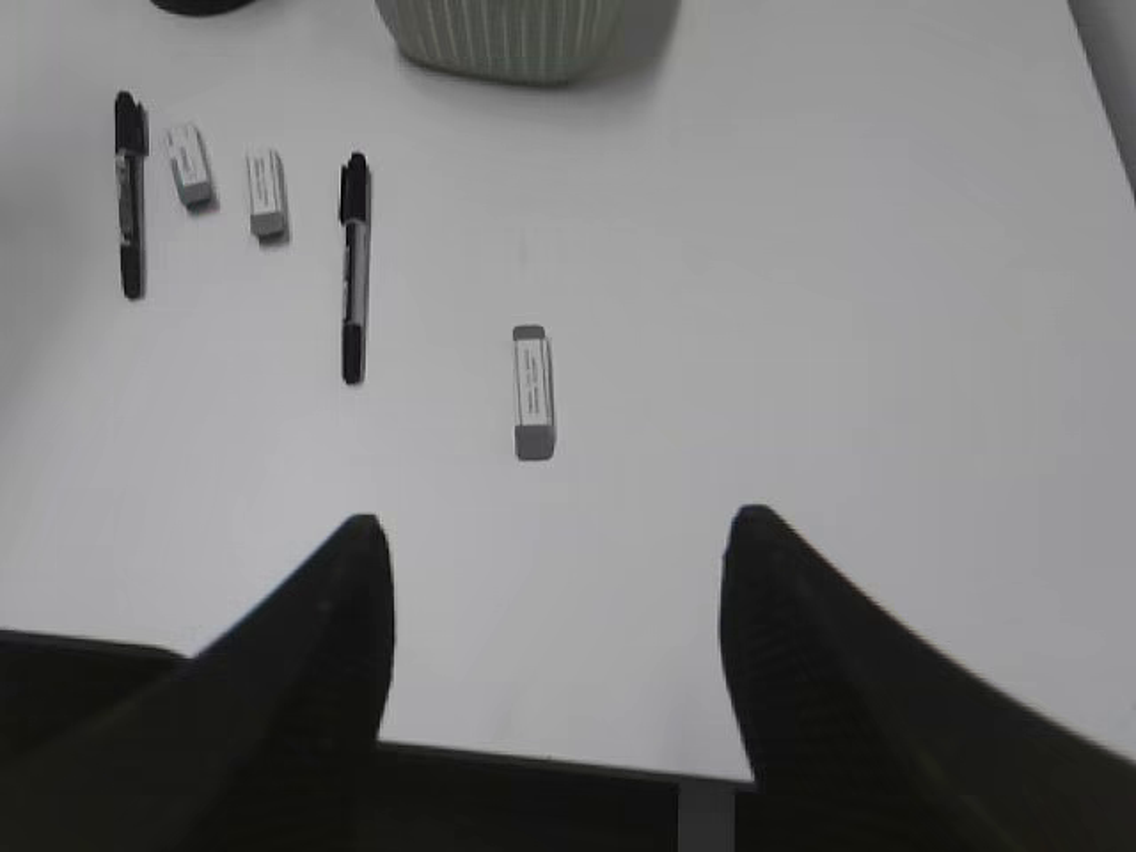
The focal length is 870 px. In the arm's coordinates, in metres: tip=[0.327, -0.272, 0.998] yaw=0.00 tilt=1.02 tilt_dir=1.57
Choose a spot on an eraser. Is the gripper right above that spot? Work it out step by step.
Eraser: at (267, 173)
Spot straight below the gripper: (551, 830)
Offset right in the picture: about -0.144 m
Offset up in the picture: about 0.302 m
Picture right, in the arm's axes = (cos(yaw), sin(yaw)) = (cos(0.00), sin(0.00)) = (1.000, 0.000)
Picture up, in the arm's axes = (-sin(yaw), cos(yaw)) = (0.000, 1.000)
Move = offset right * picture right + offset up * picture up = -0.144 * (1.000, 0.000) + 0.302 * (0.000, 1.000) = (-0.144, 0.302) m
New position = tip + move = (0.327, -0.272) + (-0.144, 0.302) = (0.183, 0.030) m
Length of the move = sqrt((-0.144)^2 + 0.302^2) = 0.335 m
Lined up (within 0.02 m)? 0.335 >= 0.02, so no
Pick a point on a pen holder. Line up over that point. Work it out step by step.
Pen holder: at (542, 43)
Spot straight below the gripper: (551, 830)
Offset right in the picture: about -0.002 m
Offset up in the picture: about 0.374 m
Picture right, in the arm's axes = (cos(yaw), sin(yaw)) = (cos(0.00), sin(0.00)) = (1.000, 0.000)
Picture up, in the arm's axes = (-sin(yaw), cos(yaw)) = (0.000, 1.000)
Move = offset right * picture right + offset up * picture up = -0.002 * (1.000, 0.000) + 0.374 * (0.000, 1.000) = (-0.002, 0.374) m
New position = tip + move = (0.327, -0.272) + (-0.002, 0.374) = (0.325, 0.102) m
Length of the move = sqrt((-0.002)^2 + 0.374^2) = 0.374 m
Lined up to begin with (within 0.02 m)? 0.374 >= 0.02, so no
